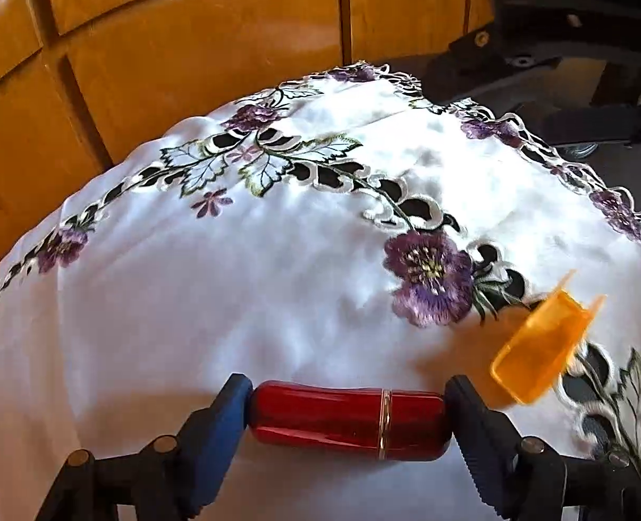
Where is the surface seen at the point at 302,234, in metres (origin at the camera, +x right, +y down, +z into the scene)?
(-0.011, -0.015, 0.189)

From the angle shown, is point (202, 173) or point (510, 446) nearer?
point (510, 446)

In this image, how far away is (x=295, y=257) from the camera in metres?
0.178

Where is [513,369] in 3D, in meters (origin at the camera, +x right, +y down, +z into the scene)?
(0.081, 0.045, 0.114)

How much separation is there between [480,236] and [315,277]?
100 mm

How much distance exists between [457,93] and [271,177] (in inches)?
6.23

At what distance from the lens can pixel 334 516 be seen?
9.2cm

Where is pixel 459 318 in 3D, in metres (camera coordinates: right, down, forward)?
(0.066, 0.027, 0.141)

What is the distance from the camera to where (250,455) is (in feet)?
0.364

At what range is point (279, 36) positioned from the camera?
0.371m

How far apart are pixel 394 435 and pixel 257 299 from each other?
9.7 cm

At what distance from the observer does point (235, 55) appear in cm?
35.2

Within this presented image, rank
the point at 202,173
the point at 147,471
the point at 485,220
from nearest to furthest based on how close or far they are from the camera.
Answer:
the point at 147,471, the point at 485,220, the point at 202,173

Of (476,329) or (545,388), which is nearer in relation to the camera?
(545,388)

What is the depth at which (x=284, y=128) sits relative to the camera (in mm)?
273

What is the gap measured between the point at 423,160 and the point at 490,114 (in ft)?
0.471

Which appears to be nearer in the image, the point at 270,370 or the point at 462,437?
the point at 462,437

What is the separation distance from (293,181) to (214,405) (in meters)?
0.166

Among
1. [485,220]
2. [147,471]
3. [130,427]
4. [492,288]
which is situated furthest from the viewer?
[485,220]

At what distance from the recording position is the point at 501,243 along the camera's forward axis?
169mm

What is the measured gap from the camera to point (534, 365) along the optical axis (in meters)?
0.117

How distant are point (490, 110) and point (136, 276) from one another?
36.6 cm

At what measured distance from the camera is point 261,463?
108 millimetres
